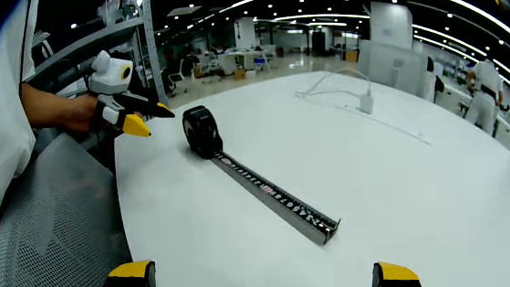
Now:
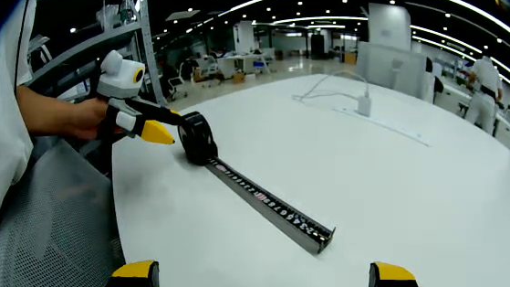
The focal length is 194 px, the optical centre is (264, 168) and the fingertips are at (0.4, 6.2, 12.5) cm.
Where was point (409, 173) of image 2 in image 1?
[410, 169]
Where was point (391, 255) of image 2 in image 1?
[395, 253]
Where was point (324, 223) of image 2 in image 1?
[329, 215]
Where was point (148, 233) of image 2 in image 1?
[150, 227]
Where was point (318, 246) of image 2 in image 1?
[324, 237]
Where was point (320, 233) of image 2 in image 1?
[326, 224]
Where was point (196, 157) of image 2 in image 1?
[201, 151]
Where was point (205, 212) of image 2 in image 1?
[211, 204]
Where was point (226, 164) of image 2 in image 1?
[232, 158]
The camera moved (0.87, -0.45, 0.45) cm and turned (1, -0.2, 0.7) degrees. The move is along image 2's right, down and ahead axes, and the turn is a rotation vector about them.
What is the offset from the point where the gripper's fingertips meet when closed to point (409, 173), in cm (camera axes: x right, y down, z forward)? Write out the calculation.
In image 1: (410, 169)
Lens distortion: too large to triangulate
Depth ≈ 24.7 cm
Right of the camera ≈ 23.2 cm
Down from the camera ≈ 0.8 cm
From the fingertips = (right, down, depth) − fingertips = (23.2, 0.8, 24.7) − (0.4, 6.2, 12.5) = (22.8, -5.4, 12.2) cm
Between the fingers? no
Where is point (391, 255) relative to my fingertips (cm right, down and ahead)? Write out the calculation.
In image 1: (395, 253)
Lens distortion: too large to triangulate
Depth ≈ 15.5 cm
Right of the camera ≈ 13.3 cm
Down from the camera ≈ 9.1 cm
From the fingertips = (right, down, depth) − fingertips = (13.3, 9.1, 15.5) − (0.4, 6.2, 12.5) = (12.9, 2.9, 3.0) cm
Between the fingers? no
